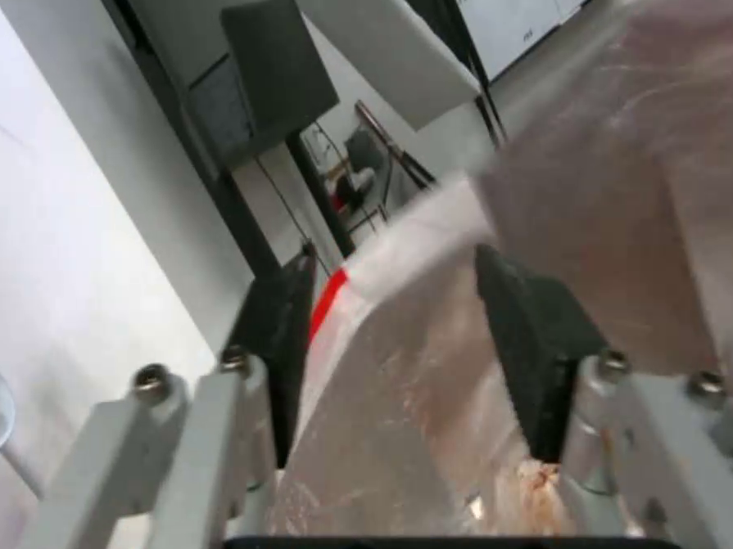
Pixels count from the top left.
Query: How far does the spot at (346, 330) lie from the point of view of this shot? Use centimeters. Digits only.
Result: 20.7
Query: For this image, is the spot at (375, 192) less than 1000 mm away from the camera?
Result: nope
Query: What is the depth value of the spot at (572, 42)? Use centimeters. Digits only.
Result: 242.6
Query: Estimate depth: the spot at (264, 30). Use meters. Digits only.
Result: 1.018
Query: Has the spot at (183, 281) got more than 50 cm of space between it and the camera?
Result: yep
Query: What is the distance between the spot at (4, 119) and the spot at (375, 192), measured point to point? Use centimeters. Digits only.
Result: 156.4
